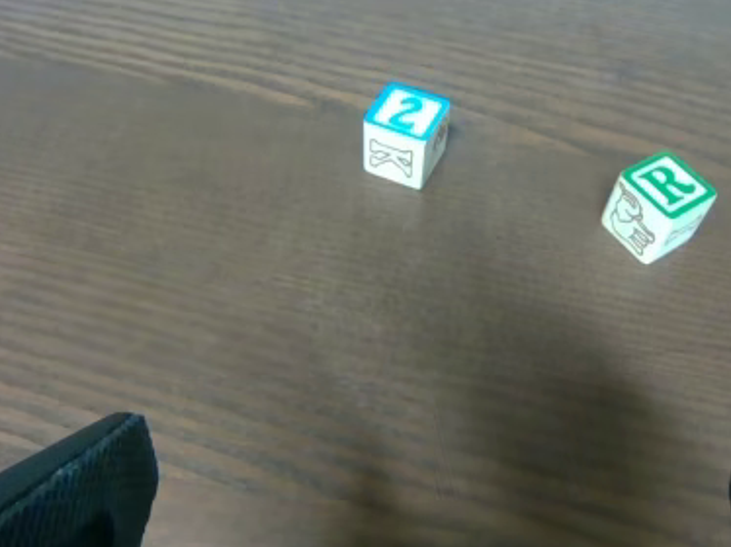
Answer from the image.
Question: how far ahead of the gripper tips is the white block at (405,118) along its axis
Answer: 18.6 cm

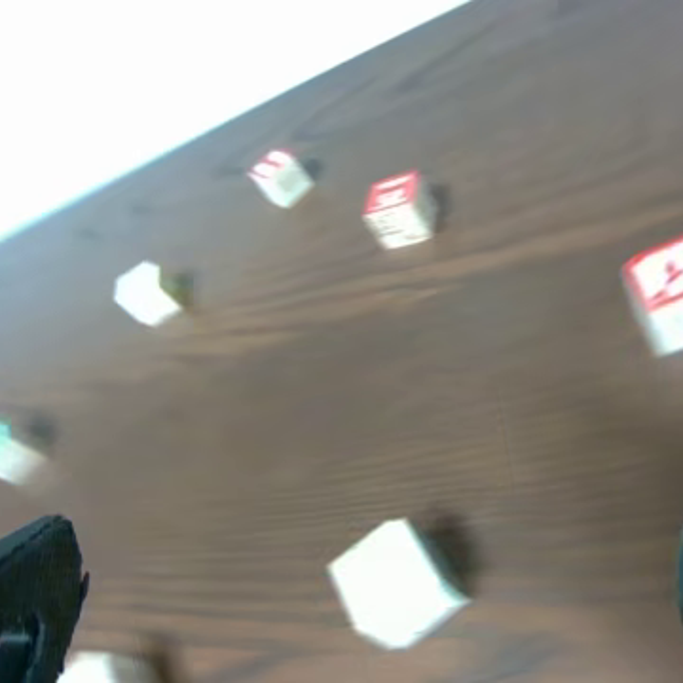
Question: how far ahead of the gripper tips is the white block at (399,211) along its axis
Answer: 28.4 cm

